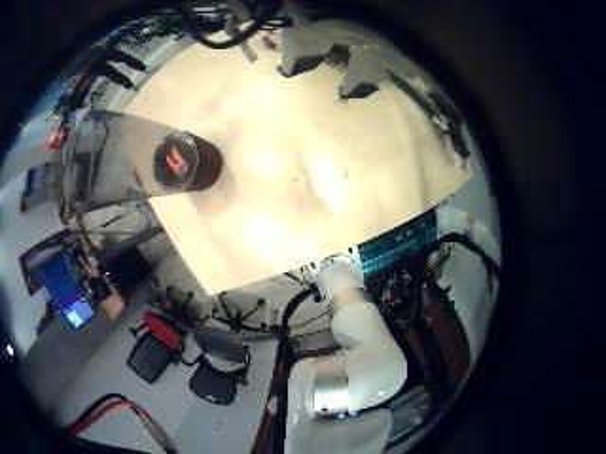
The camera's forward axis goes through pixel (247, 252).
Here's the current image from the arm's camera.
(1) Say whether the cloth-covered table at 322,171 is located less than 110mm from the camera that shot this. Answer yes or no.
Solution: No.
(2) Say whether the vase at 171,161 is located less than 70mm from the camera that shot this. Answer yes or no.
Solution: No.
(3) Say whether pixel 273,263 is located less than 200mm from the camera that shot this. Answer yes or no.
Solution: No.
(4) Say whether pixel 269,318 is located less than 600mm from the camera that shot this. Answer yes or no.
Solution: No.
(5) Say whether pixel 213,125 is located less than 400mm from the camera that shot this. Answer yes or no.
Solution: Yes.
(6) Say whether pixel 317,248 is located less than 700mm from the camera that shot this. Answer yes or no.
Solution: Yes.
